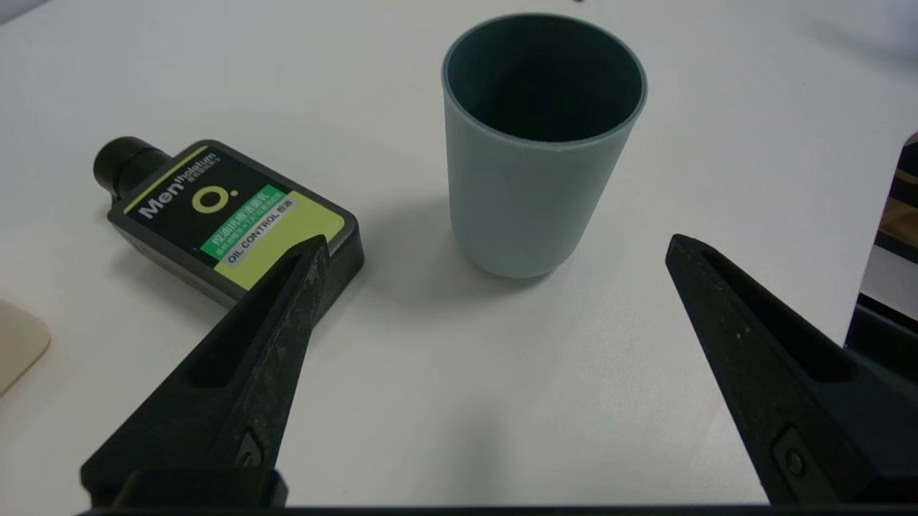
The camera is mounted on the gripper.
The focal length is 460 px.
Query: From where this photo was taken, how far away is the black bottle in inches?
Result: About 8.3 inches
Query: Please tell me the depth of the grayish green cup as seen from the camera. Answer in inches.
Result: About 8.6 inches
